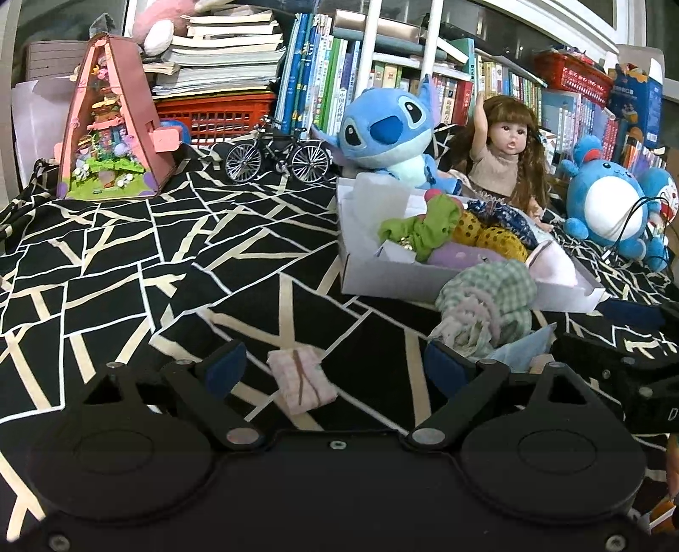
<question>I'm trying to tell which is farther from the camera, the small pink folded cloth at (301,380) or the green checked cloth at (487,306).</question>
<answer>The green checked cloth.</answer>
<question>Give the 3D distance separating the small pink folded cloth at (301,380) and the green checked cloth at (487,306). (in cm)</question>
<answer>About 13.3 cm.</answer>
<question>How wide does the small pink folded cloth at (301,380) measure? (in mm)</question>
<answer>About 26 mm.</answer>
